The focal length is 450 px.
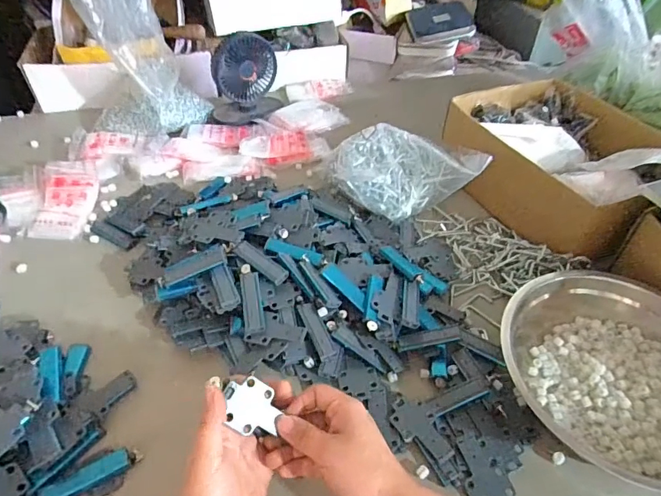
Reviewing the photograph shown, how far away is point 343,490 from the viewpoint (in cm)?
34.5

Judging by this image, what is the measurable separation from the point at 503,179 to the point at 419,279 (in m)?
0.246

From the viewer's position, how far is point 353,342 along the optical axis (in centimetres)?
51.9

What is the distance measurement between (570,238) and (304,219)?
362mm

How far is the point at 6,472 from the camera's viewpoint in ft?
1.316

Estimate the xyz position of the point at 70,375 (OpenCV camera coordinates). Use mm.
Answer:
(-278, 138, 490)

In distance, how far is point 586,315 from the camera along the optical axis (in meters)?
0.565

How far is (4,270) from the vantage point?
0.618 metres

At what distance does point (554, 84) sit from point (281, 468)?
0.796 m

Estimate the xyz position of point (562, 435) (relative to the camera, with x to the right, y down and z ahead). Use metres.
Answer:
(0.210, 0.169, 0.388)

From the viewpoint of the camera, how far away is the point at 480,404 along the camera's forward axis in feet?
1.539

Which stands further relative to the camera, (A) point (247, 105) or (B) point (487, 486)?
(A) point (247, 105)

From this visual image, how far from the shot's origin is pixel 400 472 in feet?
1.134

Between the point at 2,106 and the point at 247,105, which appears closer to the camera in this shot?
the point at 247,105

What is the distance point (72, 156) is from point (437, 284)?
2.128 feet

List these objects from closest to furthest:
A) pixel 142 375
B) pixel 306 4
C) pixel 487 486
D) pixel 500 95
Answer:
1. pixel 487 486
2. pixel 142 375
3. pixel 500 95
4. pixel 306 4

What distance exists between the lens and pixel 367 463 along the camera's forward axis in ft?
1.137

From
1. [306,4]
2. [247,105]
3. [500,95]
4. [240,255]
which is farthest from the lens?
[306,4]

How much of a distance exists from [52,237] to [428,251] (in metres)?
0.544

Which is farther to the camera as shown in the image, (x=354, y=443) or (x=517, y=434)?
(x=517, y=434)

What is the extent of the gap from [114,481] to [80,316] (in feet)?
0.724

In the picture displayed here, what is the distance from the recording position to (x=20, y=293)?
58.7 centimetres

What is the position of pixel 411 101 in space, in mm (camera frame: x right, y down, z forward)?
(213, -380, 1167)
